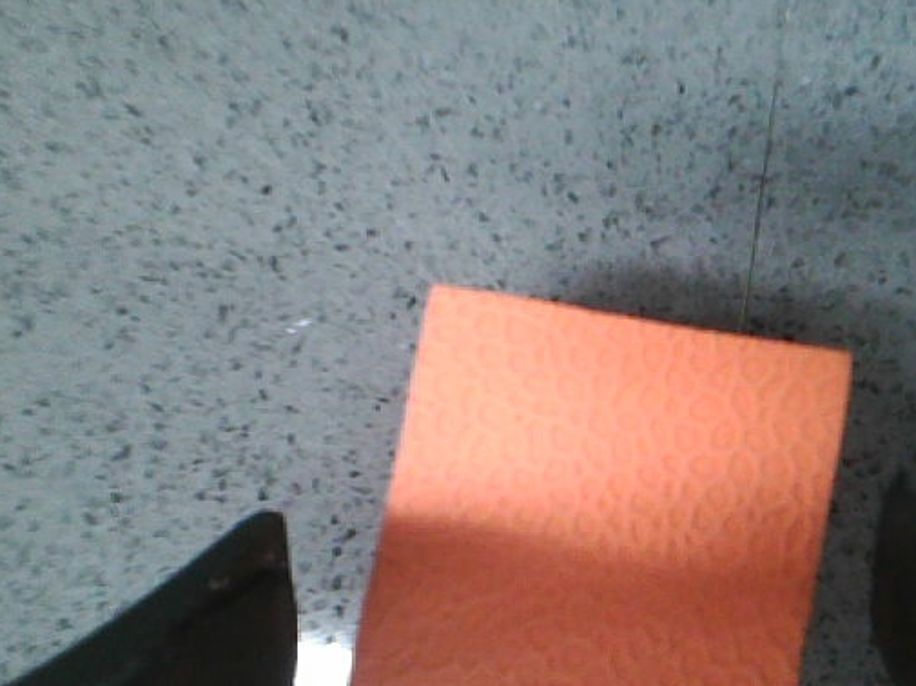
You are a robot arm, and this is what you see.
The camera is separated from the orange block by twelve centimetres.
